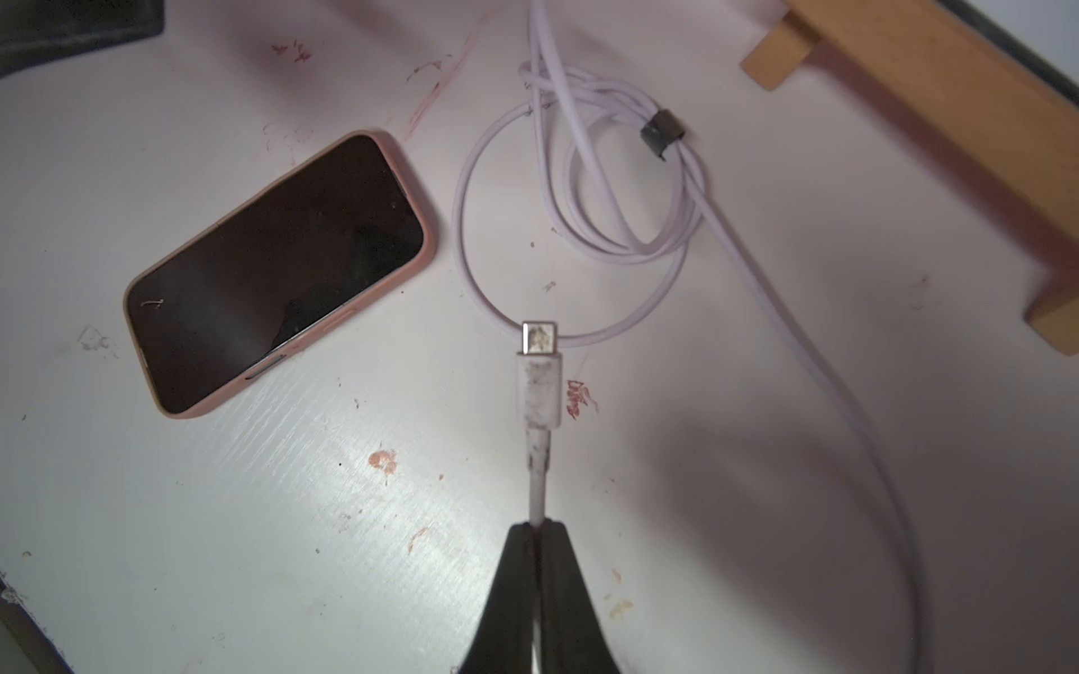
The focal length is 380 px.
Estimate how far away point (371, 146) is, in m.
0.187
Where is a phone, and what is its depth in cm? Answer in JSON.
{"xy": [327, 240], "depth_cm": 18.1}
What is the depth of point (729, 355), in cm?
16.8
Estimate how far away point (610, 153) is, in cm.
18.6
